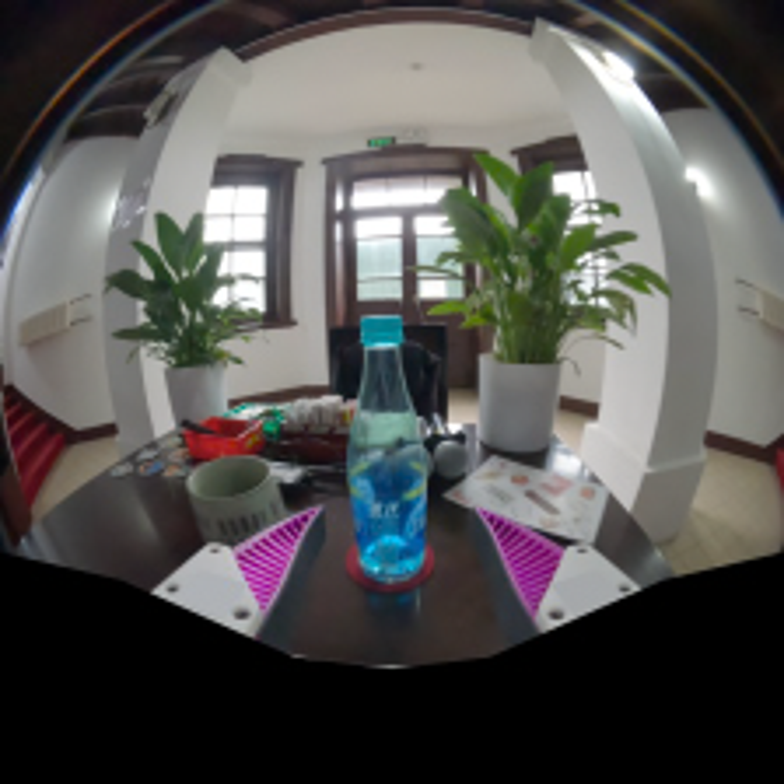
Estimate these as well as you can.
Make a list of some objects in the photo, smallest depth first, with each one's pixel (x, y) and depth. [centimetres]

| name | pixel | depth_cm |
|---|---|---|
| blue plastic bottle | [386, 456] | 21.3 |
| red round coaster | [355, 572] | 25.3 |
| gray-green cup | [250, 474] | 31.1 |
| printed paper sheet | [544, 502] | 34.8 |
| red tray | [232, 435] | 54.2 |
| green potted plant | [187, 330] | 56.5 |
| black chair | [421, 369] | 96.4 |

